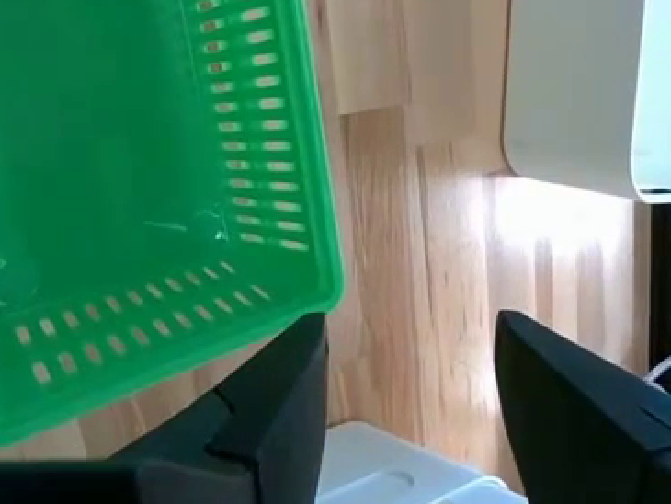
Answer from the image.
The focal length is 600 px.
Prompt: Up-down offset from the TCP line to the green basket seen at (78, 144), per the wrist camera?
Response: 13 mm up

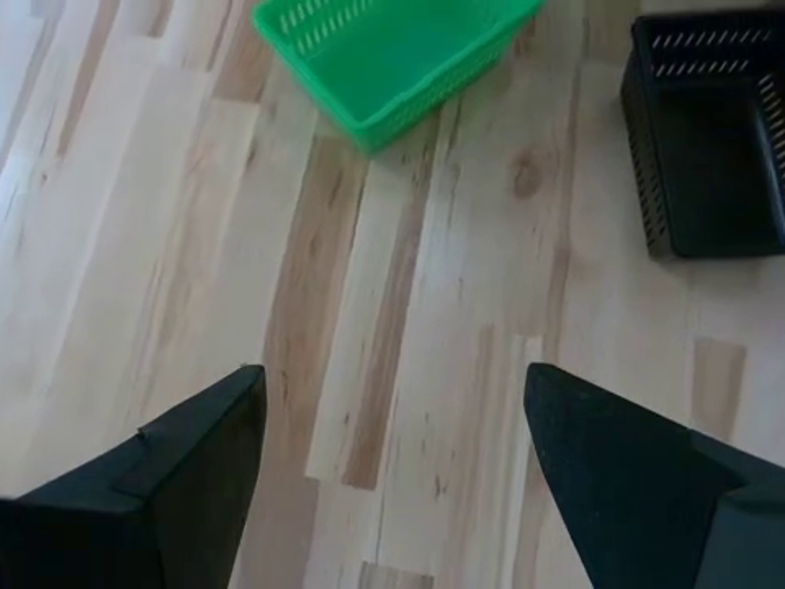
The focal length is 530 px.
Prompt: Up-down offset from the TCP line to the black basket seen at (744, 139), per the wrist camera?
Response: 35 mm up

